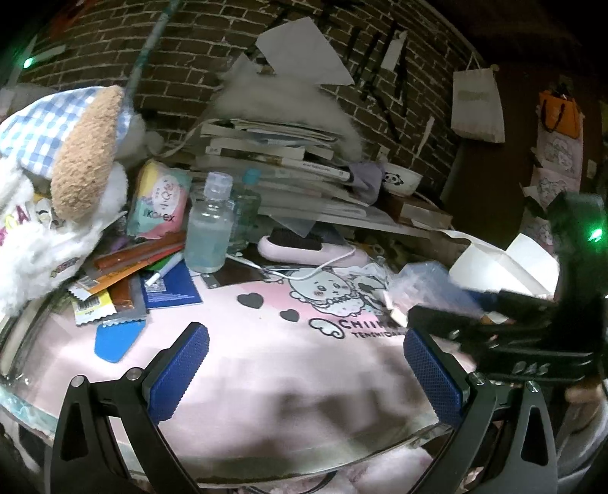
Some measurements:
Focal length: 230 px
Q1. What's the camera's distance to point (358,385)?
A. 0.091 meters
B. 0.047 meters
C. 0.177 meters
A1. C. 0.177 meters

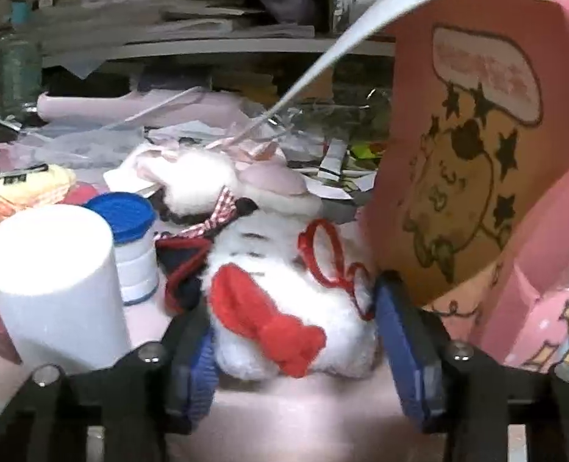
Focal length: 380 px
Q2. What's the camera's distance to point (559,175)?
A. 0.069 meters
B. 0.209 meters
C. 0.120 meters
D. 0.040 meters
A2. A. 0.069 meters

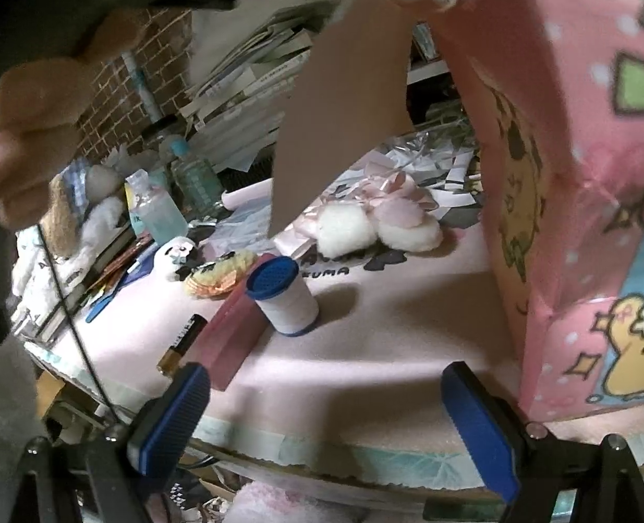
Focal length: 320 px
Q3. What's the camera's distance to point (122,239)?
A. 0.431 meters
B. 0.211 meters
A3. A. 0.431 meters

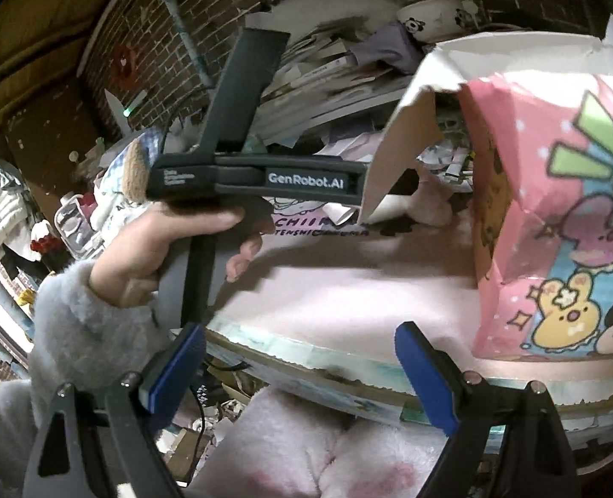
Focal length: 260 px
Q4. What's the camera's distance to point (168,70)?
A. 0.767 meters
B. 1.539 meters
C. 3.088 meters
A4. A. 0.767 meters

